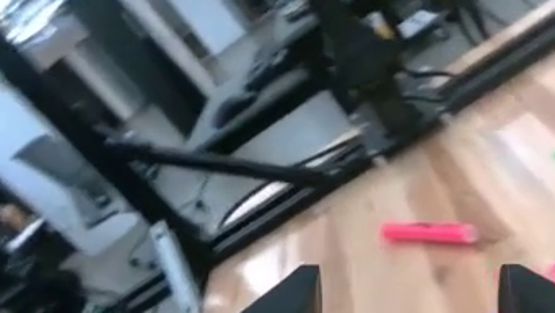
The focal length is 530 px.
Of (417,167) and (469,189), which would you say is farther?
(417,167)

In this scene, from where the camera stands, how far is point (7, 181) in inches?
147.79

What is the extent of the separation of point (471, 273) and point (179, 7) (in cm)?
431.6

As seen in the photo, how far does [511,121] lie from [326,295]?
29.5 cm

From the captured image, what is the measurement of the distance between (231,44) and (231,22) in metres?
0.183

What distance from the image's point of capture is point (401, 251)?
1.749 feet

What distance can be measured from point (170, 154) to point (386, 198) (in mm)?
303

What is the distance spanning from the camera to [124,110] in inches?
173.93

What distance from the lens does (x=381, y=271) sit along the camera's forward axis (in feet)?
1.734

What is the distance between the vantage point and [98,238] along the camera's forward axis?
12.333 ft

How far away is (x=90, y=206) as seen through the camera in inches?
142.08

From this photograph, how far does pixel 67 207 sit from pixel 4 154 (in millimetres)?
507

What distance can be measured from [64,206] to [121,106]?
963mm

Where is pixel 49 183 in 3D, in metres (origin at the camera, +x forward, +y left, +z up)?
(3.791, 1.497, -0.191)

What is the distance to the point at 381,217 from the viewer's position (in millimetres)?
612

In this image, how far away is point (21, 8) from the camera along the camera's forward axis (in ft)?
14.053

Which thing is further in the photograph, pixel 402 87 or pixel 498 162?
pixel 402 87

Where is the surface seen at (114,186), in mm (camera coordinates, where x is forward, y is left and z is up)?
(764, 218, -43)

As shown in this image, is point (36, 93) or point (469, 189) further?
point (36, 93)

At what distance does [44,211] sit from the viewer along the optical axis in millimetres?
3814

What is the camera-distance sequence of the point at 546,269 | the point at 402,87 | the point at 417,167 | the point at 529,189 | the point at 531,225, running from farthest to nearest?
the point at 402,87 → the point at 417,167 → the point at 529,189 → the point at 531,225 → the point at 546,269

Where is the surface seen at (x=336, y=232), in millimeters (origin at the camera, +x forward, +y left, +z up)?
(656, -75, -95)

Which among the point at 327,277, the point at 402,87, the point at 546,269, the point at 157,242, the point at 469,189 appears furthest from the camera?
the point at 157,242
